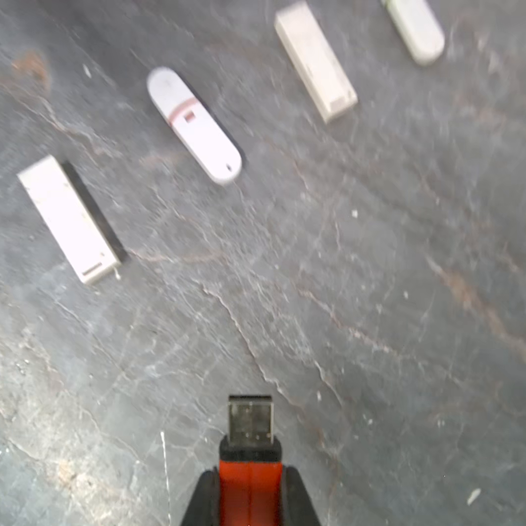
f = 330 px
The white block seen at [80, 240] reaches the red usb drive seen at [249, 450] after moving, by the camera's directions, 7.6 cm to the right, 6.1 cm down and 6.6 cm back.
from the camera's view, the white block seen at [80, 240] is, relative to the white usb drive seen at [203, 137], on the left.
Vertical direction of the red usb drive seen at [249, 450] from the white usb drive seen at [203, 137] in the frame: down
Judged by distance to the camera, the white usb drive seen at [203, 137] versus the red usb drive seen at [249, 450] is farther.
